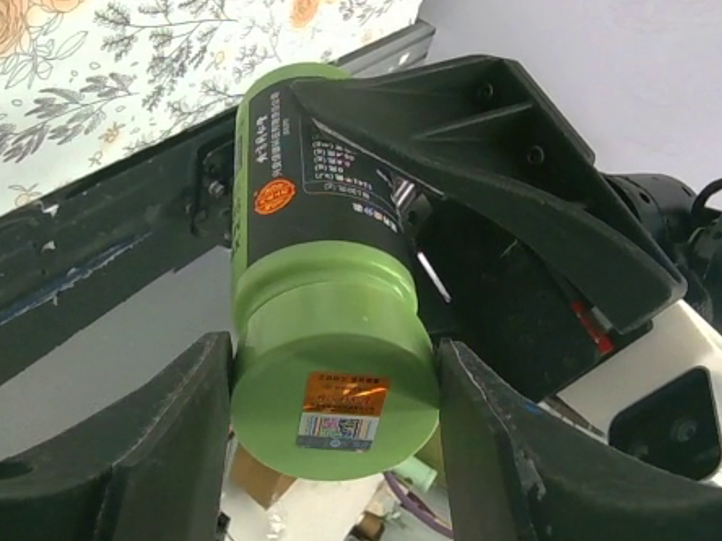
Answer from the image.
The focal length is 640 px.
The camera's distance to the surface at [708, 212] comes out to 11.0 inches.
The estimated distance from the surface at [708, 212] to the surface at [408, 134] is 6.5 inches.
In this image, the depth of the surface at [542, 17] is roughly 26.1 inches.
